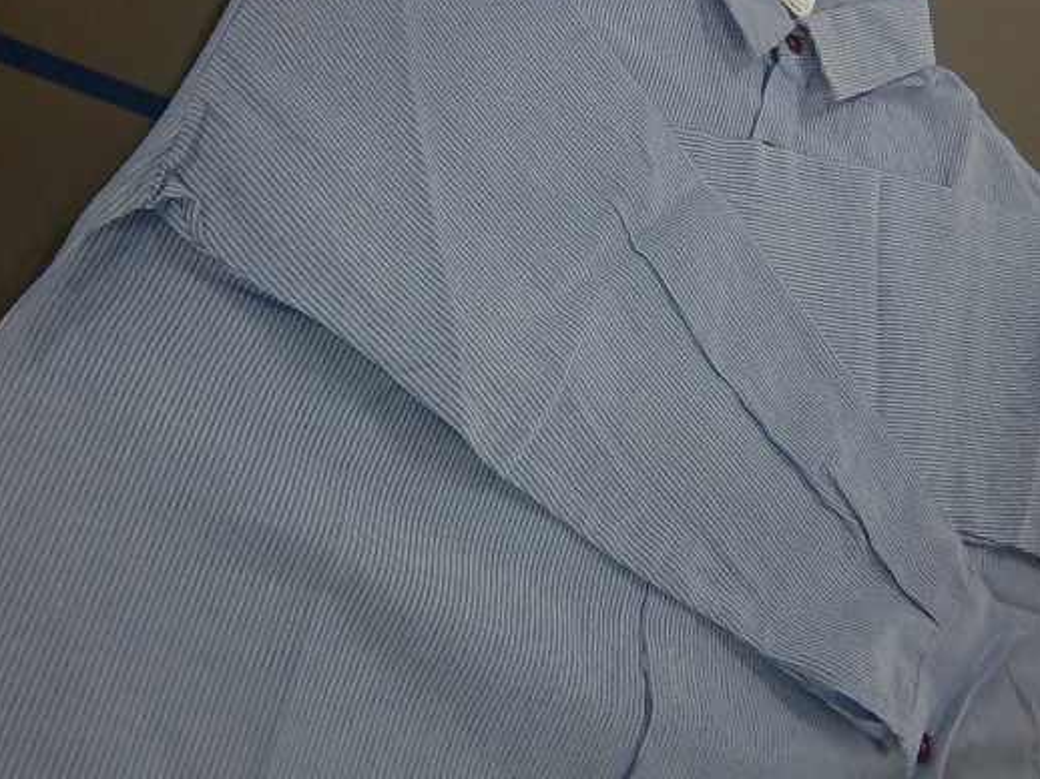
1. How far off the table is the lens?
It's 13.8 in up.
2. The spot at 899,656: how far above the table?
It's 0.8 in up.
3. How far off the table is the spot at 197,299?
It's 0.0 in up.
